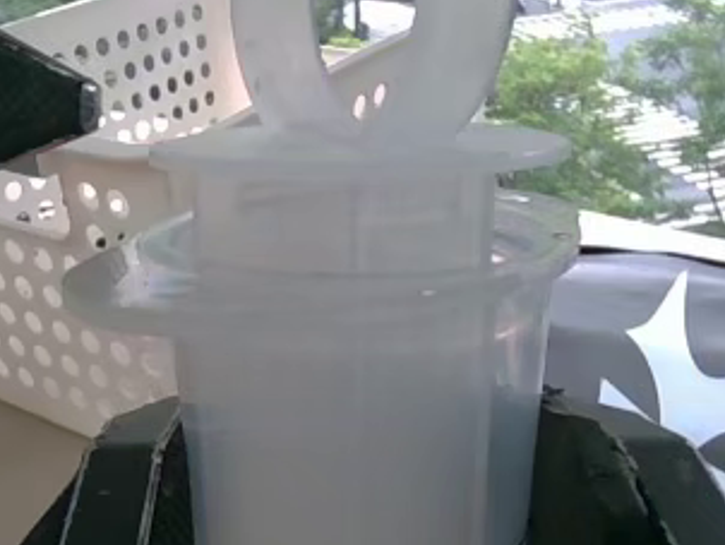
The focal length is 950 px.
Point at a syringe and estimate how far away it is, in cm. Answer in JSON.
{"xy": [346, 298], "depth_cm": 7.7}
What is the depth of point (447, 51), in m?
0.08
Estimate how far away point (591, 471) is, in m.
0.08
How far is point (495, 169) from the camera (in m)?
0.08
